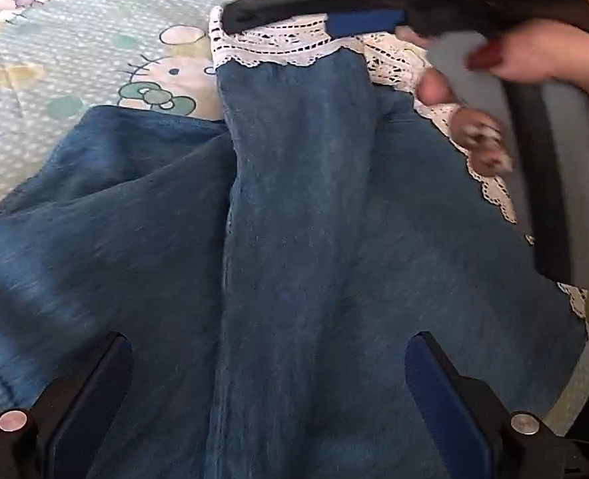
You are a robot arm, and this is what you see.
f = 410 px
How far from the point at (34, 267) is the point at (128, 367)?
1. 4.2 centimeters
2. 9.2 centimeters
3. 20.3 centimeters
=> 1
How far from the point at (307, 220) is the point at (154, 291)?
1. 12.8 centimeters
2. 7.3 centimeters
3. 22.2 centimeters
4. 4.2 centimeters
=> 2
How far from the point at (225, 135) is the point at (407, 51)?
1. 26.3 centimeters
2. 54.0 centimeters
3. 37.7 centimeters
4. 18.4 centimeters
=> 1
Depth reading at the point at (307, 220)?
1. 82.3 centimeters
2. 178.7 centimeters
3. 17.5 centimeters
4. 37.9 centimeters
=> 3
